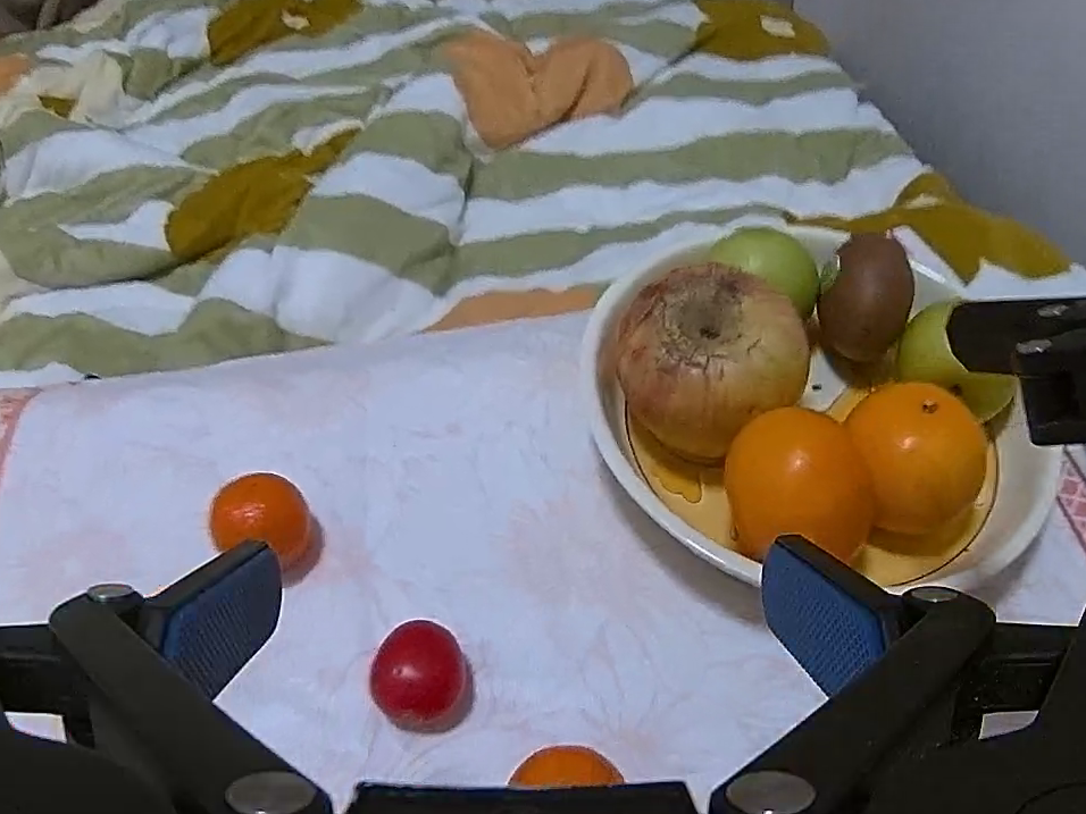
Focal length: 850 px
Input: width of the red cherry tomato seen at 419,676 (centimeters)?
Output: A gripper closing on the red cherry tomato seen at 419,676 needs an opening of about 3.2 cm.
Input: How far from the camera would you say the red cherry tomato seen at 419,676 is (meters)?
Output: The distance between the lens and the red cherry tomato seen at 419,676 is 0.247 m.
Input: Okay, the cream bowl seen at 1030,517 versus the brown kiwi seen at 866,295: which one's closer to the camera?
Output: In this photo, of the cream bowl seen at 1030,517 and the brown kiwi seen at 866,295, the one closer to the camera is the cream bowl.
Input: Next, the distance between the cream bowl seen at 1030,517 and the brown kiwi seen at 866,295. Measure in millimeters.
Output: Going straight from the cream bowl seen at 1030,517 to the brown kiwi seen at 866,295 covers 114 mm.
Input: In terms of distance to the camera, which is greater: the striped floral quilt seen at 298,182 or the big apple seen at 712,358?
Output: Checking the striped floral quilt seen at 298,182 against the big apple seen at 712,358, the farther from the camera turns out to be the striped floral quilt.
